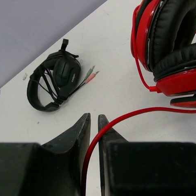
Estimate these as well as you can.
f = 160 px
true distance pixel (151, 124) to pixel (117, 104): 9 centimeters.
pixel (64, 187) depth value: 6 centimeters.
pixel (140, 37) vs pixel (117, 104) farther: Pixel (117, 104).
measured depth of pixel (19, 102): 57 centimeters.
